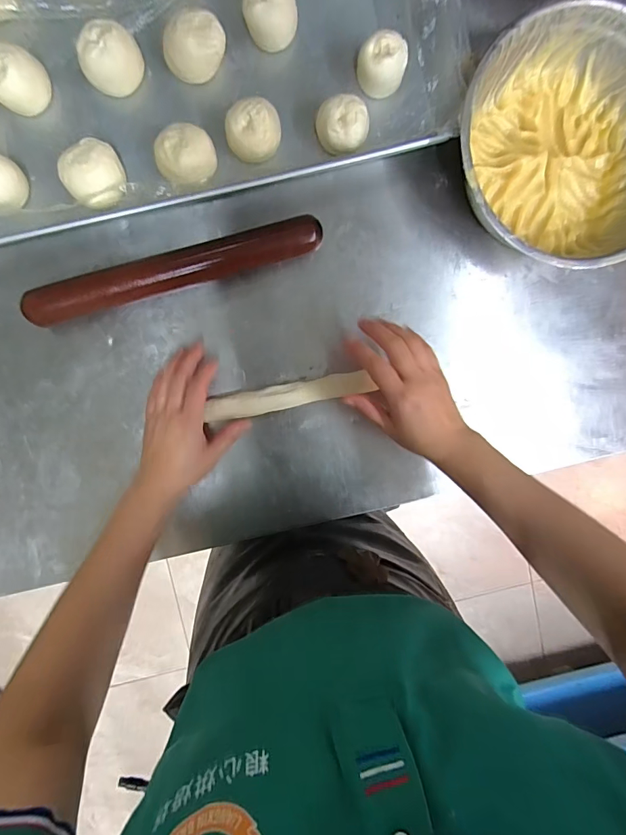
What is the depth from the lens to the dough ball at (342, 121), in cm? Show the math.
Edges: (342, 93), (342, 155)
Physical size across the line of sight ≈ 6.7 cm
Size in the image = 155 − 93 = 62 px
Focal length ≈ 410 px
Distance = focal length × physical size ÷ size in the image = 410 × 6.7 ÷ 62 = 44.3 cm
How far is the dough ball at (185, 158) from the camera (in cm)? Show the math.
Edges: (185, 122), (185, 187)
Physical size across the line of sight ≈ 6.9 cm
Size in the image = 187 − 122 = 65 px
Distance = focal length × physical size ÷ size in the image = 410 × 6.9 ÷ 65 = 43.5 cm
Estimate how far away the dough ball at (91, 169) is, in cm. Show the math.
Edges: (92, 137), (93, 208)
Physical size across the line of sight ≈ 7.5 cm
Size in the image = √((93 − 92)² + (208 − 137)²) = 71 px
Distance = focal length × physical size ÷ size in the image = 410 × 7.5 ÷ 71 = 43.3 cm
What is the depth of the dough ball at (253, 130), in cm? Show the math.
Edges: (254, 96), (254, 163)
Physical size across the line of sight ≈ 7.2 cm
Size in the image = 163 − 96 = 67 px
Distance = focal length × physical size ÷ size in the image = 410 × 7.2 ÷ 67 = 44.1 cm
